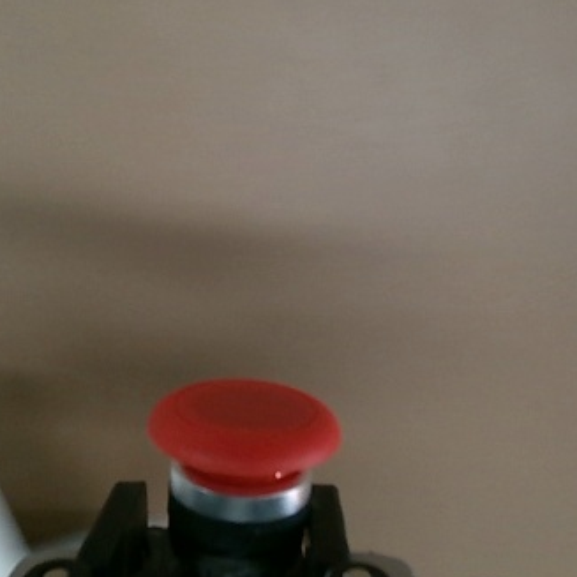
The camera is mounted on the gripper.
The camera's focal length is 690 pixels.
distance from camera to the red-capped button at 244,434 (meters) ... 0.14
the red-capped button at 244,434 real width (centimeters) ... 4
